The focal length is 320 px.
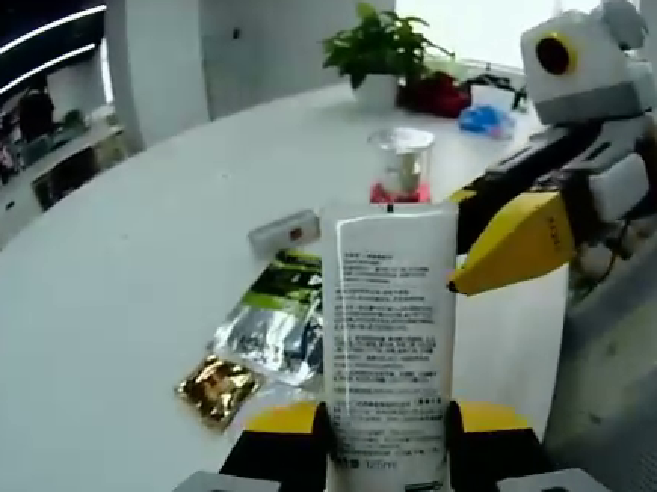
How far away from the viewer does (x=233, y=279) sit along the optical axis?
0.346m

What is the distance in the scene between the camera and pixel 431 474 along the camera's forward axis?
8.6 centimetres

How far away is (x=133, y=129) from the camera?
7.278 ft

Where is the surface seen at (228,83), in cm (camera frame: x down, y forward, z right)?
(-168.8, 293.4, -109.4)

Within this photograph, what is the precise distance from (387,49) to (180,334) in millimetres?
875

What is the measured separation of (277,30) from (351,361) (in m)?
3.037

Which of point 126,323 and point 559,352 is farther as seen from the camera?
point 126,323

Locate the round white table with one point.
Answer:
(104, 317)

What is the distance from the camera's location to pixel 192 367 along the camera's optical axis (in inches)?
10.01

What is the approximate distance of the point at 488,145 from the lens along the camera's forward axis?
2.182 ft

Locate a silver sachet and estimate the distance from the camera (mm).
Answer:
(268, 332), 276 mm

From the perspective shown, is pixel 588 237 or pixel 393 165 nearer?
pixel 588 237

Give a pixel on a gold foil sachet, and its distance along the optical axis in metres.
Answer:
(219, 384), 0.237 metres

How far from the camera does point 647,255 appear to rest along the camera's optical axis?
0.170 m

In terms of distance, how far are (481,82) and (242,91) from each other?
251.5 cm

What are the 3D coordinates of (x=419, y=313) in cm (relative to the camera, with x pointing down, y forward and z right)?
(2.4, 10.8, 3.2)

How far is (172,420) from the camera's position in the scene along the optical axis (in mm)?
212

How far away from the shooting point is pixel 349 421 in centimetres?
9.9

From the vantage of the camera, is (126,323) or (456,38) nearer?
(126,323)

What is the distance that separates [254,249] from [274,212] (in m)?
0.112
